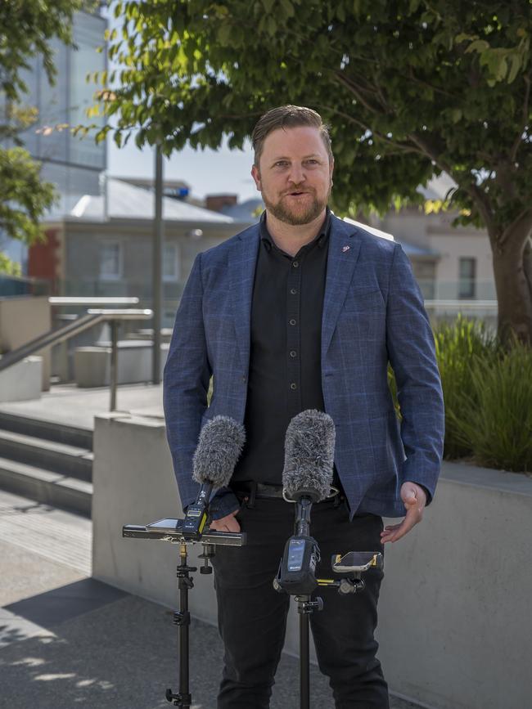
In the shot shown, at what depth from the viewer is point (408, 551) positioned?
3910 millimetres

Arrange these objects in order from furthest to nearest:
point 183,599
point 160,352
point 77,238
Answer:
point 77,238 → point 160,352 → point 183,599

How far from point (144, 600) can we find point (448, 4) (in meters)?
3.60

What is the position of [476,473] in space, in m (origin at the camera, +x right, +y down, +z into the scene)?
(0.90, 0.51, 3.92)

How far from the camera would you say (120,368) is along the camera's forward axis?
12.7 metres

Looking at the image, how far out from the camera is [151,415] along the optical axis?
18.4 ft

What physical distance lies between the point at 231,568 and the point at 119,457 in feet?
9.68

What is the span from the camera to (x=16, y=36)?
10617mm

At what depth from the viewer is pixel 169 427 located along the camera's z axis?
8.68 ft

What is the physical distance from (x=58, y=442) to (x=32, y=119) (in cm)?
936

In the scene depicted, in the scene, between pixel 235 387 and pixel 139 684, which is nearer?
pixel 235 387

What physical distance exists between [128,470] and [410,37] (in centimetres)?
291

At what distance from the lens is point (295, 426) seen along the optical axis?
2.21 metres

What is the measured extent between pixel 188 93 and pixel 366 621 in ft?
14.6

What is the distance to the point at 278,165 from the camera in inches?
94.8

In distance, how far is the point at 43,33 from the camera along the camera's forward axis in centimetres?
1137

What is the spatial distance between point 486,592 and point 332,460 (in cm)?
167

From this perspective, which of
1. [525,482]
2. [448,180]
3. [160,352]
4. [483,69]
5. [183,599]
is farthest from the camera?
[160,352]

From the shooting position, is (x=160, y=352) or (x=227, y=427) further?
(x=160, y=352)

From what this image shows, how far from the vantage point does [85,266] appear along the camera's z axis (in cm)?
3106

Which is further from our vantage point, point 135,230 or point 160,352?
point 135,230

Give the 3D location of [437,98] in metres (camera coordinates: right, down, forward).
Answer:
(1.00, -1.50, 5.38)

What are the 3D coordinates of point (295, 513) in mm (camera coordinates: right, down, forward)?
(79, 436, 2516)
